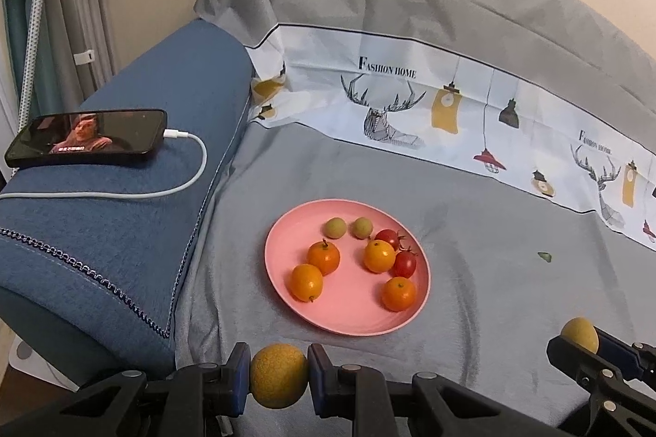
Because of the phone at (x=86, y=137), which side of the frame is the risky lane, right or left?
left

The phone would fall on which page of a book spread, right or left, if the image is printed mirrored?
right

